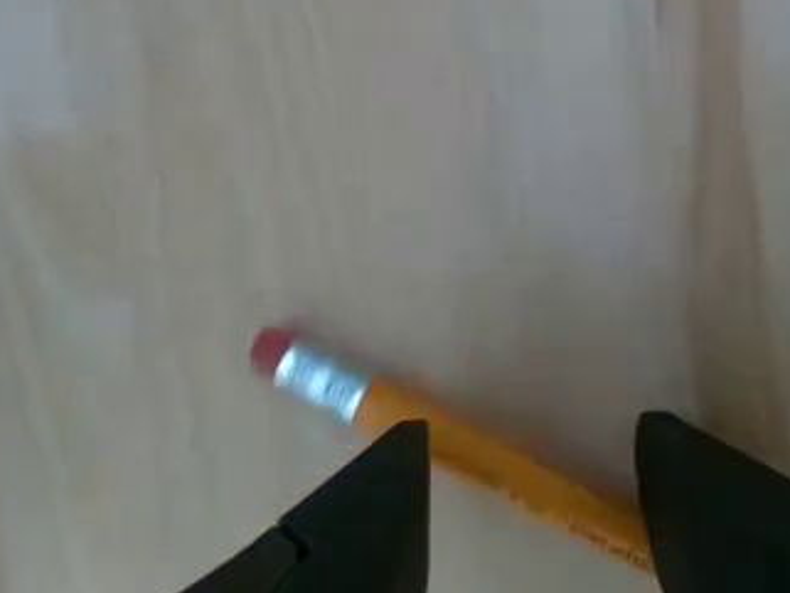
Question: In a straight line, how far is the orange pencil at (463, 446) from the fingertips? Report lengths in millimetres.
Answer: Roughly 23 millimetres.

